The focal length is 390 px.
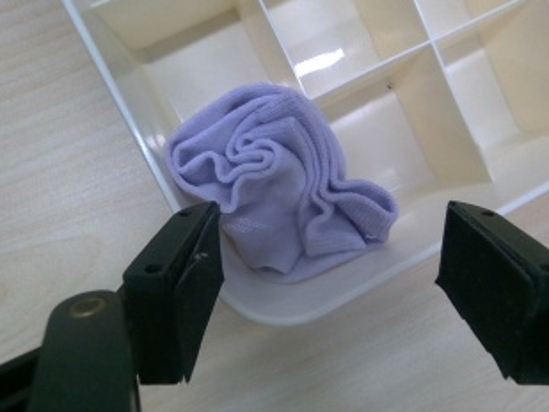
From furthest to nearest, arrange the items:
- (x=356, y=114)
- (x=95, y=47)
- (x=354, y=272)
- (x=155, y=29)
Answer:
(x=356, y=114) → (x=155, y=29) → (x=354, y=272) → (x=95, y=47)

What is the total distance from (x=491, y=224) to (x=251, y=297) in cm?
8.0

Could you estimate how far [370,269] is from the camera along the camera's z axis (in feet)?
0.435

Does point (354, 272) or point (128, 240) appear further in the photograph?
point (128, 240)

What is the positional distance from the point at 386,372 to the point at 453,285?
0.136 meters

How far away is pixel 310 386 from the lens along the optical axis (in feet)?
0.673

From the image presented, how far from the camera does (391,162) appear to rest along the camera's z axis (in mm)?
199

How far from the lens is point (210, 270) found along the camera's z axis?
0.296 ft

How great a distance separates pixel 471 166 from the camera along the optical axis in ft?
0.532

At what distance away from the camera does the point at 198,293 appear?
0.082m

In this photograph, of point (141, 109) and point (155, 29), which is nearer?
point (141, 109)

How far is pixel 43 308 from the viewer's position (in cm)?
19.0

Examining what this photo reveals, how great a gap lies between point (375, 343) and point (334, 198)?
10.7 cm

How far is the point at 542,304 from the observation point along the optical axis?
6.6cm

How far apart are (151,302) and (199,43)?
15.3cm

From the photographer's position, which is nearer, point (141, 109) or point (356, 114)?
point (141, 109)

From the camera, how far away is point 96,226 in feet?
0.622

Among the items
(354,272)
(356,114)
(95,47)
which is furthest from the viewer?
(356,114)

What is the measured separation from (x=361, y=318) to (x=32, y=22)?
0.216 metres

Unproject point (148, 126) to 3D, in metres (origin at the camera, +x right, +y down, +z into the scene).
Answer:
(-0.042, -0.027, 0.133)

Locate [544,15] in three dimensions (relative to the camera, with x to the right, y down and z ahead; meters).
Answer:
(0.116, -0.082, 0.159)

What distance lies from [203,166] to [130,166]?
7.3 centimetres

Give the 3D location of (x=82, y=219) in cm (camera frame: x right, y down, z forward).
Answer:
(-9.2, 0.6, 18.9)
